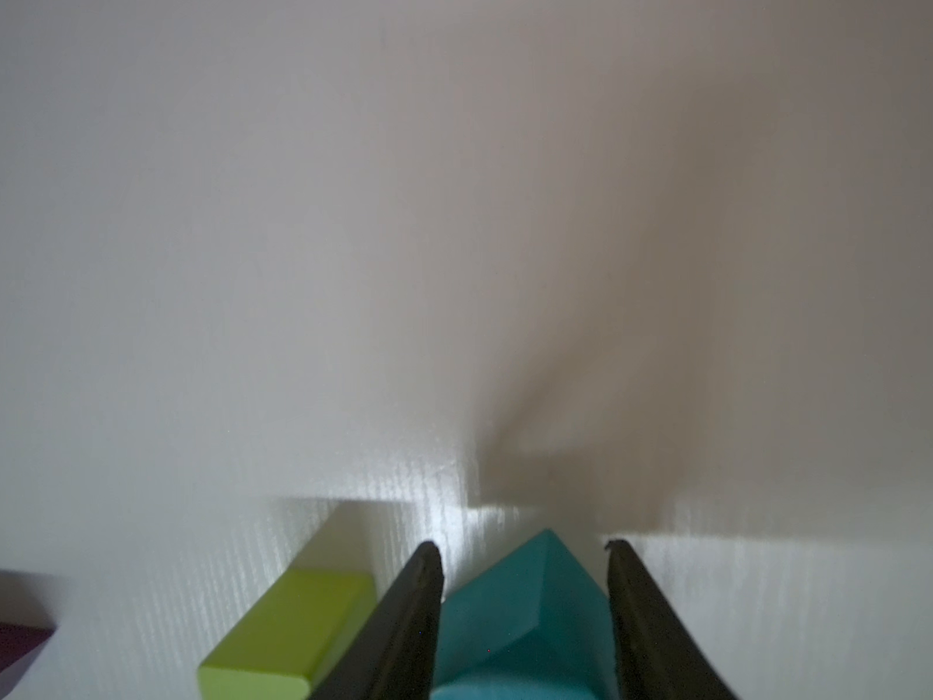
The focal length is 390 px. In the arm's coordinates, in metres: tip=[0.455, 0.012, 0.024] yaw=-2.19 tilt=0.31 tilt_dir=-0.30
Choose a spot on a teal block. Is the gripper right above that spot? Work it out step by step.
Teal block: at (527, 637)
Where the gripper would land: (520, 566)
Gap right in the image ~ 0.003 m
Gap up in the image ~ -0.001 m
Image right, in the arm's axes = (cos(yaw), sin(yaw)) = (cos(-2.19), sin(-2.19)) = (-0.580, -0.814)
Image up, in the arm's axes = (-sin(yaw), cos(yaw)) = (0.814, -0.580)
Move = gap right * image right + gap up * image up = 0.003 * (-0.580, -0.814) + (-0.001) * (0.814, -0.580) = (-0.003, -0.002) m
Goal = tip + move = (0.455, 0.012) + (-0.003, -0.002) = (0.452, 0.010) m
Distance to move = sqrt((-0.003)**2 + (-0.002)**2) = 0.004 m
Lined up (within 0.02 m)? 0.004 < 0.02, so yes
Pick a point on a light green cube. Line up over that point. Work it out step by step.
Light green cube: at (282, 650)
Where the gripper would land: (520, 566)
Gap right in the image ~ -0.059 m
Gap up in the image ~ -0.021 m
Image right, in the arm's axes = (cos(yaw), sin(yaw)) = (cos(-2.19), sin(-2.19)) = (-0.580, -0.814)
Image up, in the arm's axes = (-sin(yaw), cos(yaw)) = (0.814, -0.580)
Move = gap right * image right + gap up * image up = -0.059 * (-0.580, -0.814) + (-0.021) * (0.814, -0.580) = (0.017, 0.060) m
Goal = tip + move = (0.455, 0.012) + (0.017, 0.060) = (0.472, 0.072) m
Distance to move = sqrt(0.017**2 + 0.060**2) = 0.062 m
Already lined up (within 0.02 m)? 0.062 >= 0.02, so no
